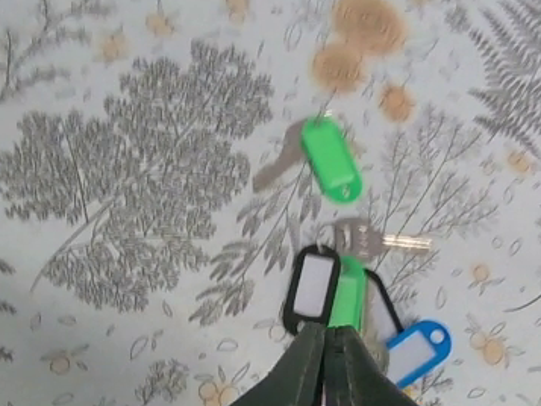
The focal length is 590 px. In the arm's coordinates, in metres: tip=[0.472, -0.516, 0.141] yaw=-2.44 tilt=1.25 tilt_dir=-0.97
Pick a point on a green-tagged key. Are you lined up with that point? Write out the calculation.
Green-tagged key: pixel (323, 138)
Going straight down, the gripper lands at: (240, 402)
Gap right in the picture ≈ 0.033 m
Gap up in the picture ≈ 0.137 m
Picture right, in the arm's axes = (cos(yaw), sin(yaw)) = (cos(-2.44), sin(-2.44)) = (-0.764, -0.645)
Picture up, in the arm's axes = (-sin(yaw), cos(yaw)) = (0.645, -0.764)
Move = gap right * picture right + gap up * picture up = 0.033 * (-0.764, -0.645) + 0.137 * (0.645, -0.764) = (0.063, -0.126) m
Target = tip + move = (0.472, -0.516) + (0.063, -0.126) = (0.535, -0.642) m
Length of the move = sqrt(0.063^2 + (-0.126)^2) = 0.141 m
Lined up (within 0.02 m)? 0.141 >= 0.02, so no
